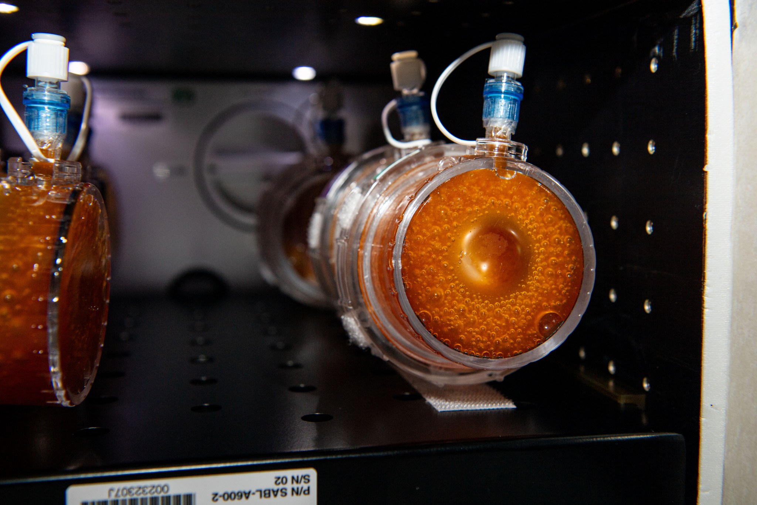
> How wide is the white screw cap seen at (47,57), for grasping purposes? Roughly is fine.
0.01 metres
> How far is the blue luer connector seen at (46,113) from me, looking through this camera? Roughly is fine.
0.24 metres
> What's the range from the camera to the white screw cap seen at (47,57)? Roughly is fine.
0.23 metres
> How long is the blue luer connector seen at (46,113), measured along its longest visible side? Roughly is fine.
0.02 metres
